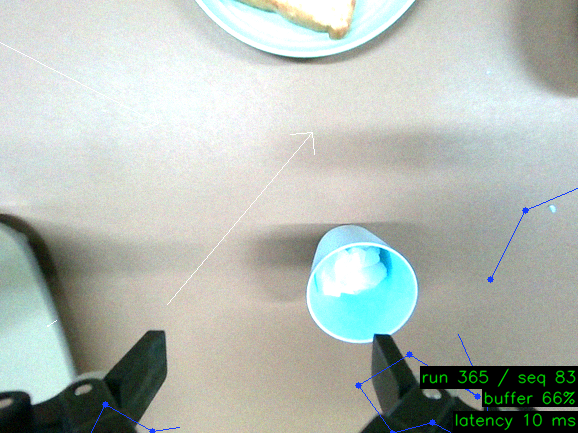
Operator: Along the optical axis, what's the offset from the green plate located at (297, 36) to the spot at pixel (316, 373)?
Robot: 8.9 cm farther.
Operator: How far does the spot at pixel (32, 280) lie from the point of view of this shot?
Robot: Estimated at 30.7 cm.
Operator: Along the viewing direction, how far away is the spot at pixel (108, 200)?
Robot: Depth: 31.3 cm.
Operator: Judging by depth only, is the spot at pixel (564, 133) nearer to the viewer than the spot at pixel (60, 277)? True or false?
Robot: true
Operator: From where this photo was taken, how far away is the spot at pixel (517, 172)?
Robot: Looks like 29.9 cm.
